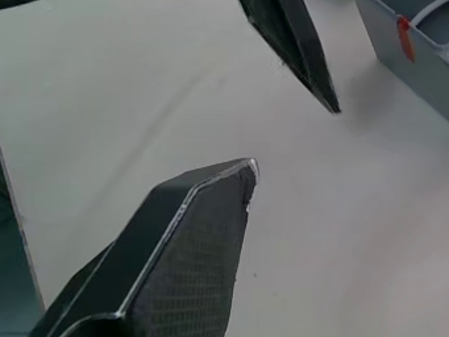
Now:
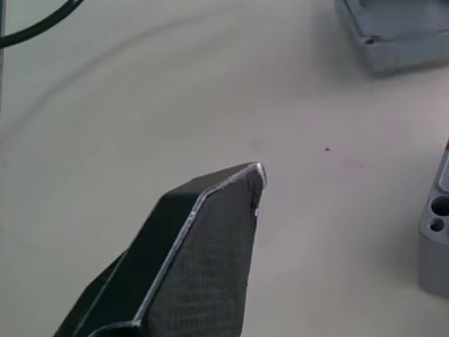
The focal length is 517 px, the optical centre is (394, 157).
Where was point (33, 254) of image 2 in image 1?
[78, 240]
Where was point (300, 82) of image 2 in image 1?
[251, 27]
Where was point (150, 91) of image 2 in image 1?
[128, 85]
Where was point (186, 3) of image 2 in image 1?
[132, 6]
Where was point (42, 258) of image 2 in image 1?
[87, 240]
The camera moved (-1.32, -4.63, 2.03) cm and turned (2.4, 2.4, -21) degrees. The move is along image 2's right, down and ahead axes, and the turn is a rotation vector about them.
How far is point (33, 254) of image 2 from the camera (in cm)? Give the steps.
Same point in image 1: (78, 240)
Lens distortion: too large to triangulate
Depth: about 19.9 cm
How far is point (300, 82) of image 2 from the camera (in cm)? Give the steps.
Same point in image 1: (251, 27)
Lens distortion: small
Without the rotation = (251, 27) rotated by (-2.4, -2.4, 21) degrees = (282, 2)
Parallax in y = 2 - 82 = -80 px
Pixels from centre = 2 - 157 = -155 px
Depth = (focal length * move down - pixels from centre * move ahead) / parallax = (517 * (-4.63) - (-155) * 2.03) / (-80) = (-2393.71 - (-314.65)) / (-80) = -2079.06 / (-80) = 26.0 cm
